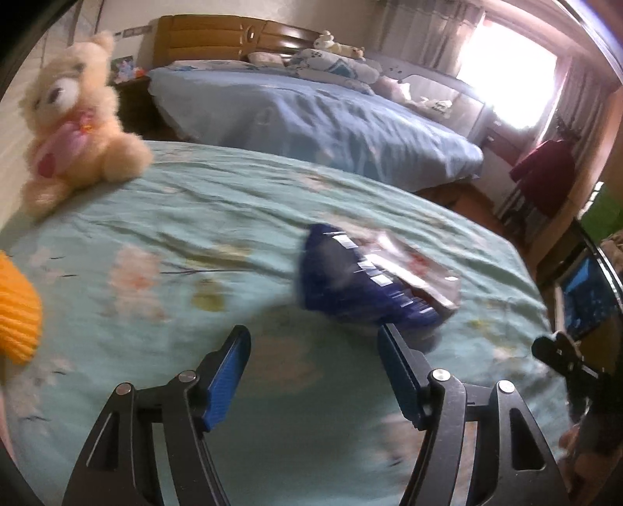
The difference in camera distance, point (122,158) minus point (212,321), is 4.3 centimeters.
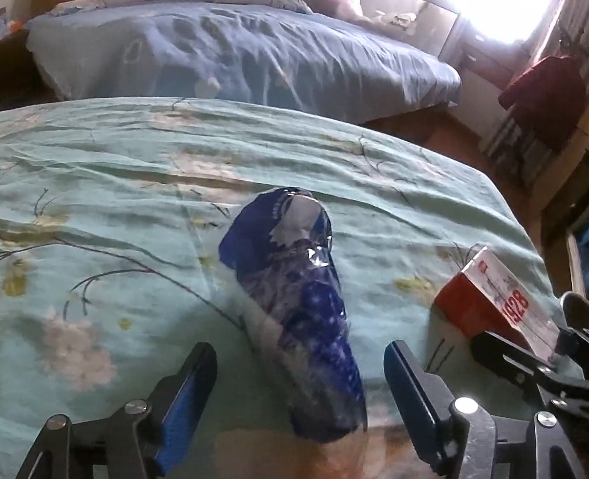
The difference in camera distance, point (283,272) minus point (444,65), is -106.2 centimeters.
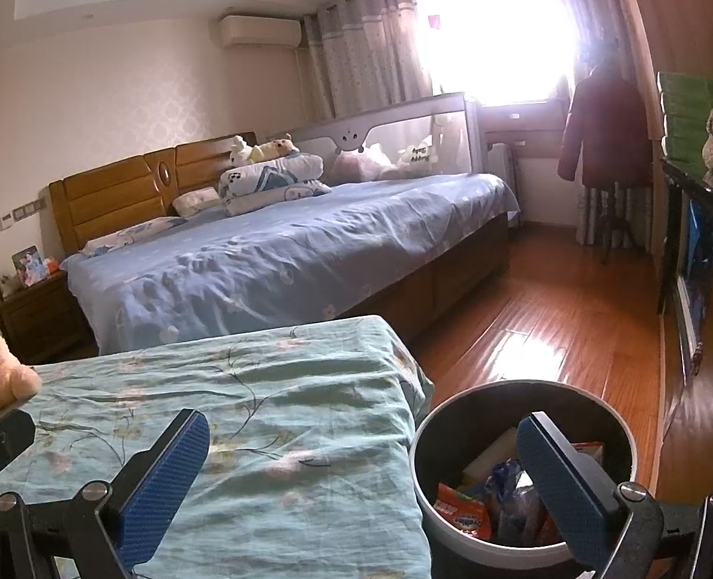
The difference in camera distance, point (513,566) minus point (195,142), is -218.4 centimeters.
